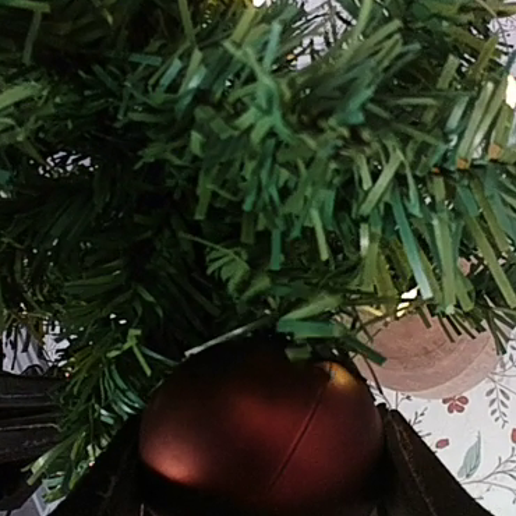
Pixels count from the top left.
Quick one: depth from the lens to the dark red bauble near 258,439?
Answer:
I'd estimate 0.07 metres.
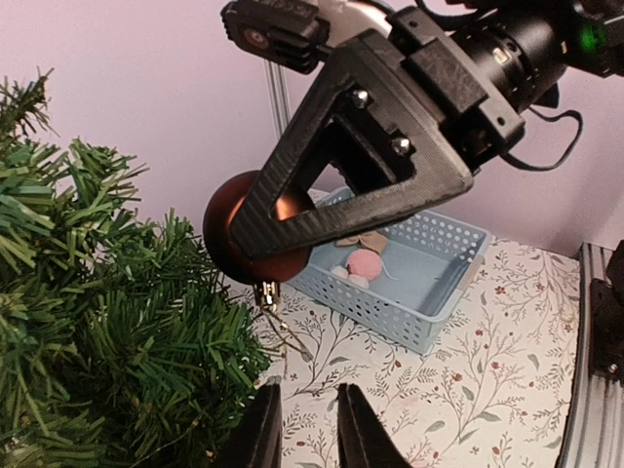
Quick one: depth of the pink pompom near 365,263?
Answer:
I'd estimate 0.50 metres.
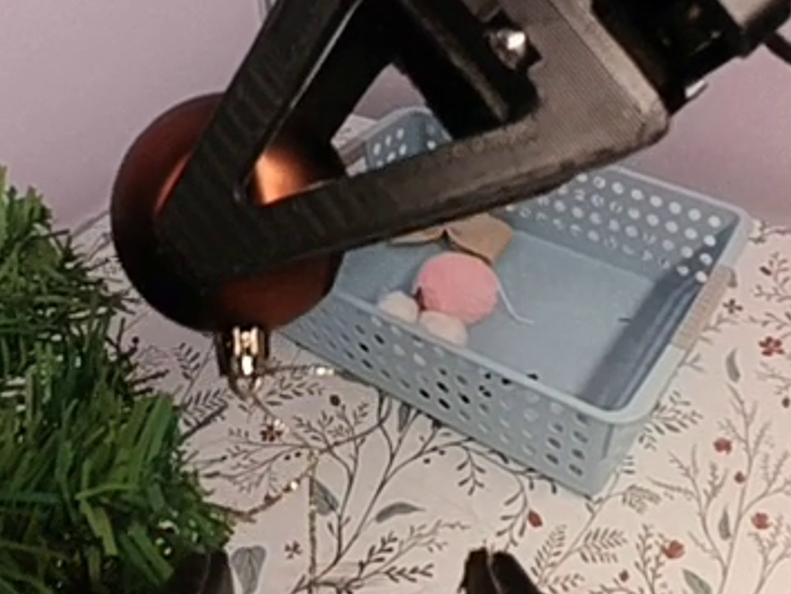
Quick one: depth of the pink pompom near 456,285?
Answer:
I'd estimate 0.50 metres.
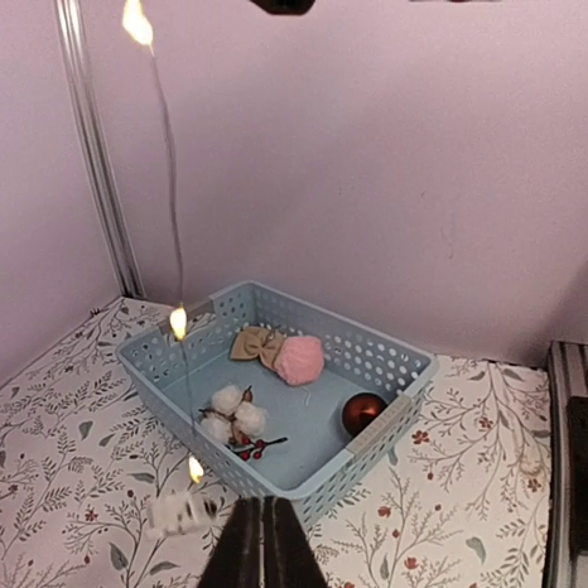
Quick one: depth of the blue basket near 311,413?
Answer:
I'd estimate 0.46 metres.
